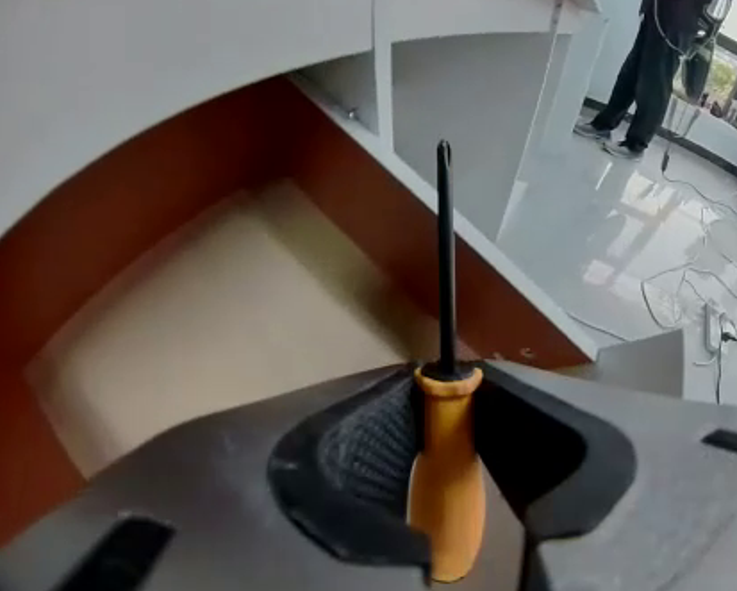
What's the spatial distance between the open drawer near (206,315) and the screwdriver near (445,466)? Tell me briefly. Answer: Roughly 0.169 meters.
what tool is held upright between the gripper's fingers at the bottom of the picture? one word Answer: screwdriver
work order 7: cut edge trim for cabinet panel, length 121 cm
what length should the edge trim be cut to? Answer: 121 cm
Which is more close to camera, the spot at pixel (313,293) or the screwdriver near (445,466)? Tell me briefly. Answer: Closer: the screwdriver near (445,466)
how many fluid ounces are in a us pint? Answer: there are 16 fluid ounces in a us pint.
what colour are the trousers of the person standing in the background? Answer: the person's trousers are black.
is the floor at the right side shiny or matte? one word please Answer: shiny
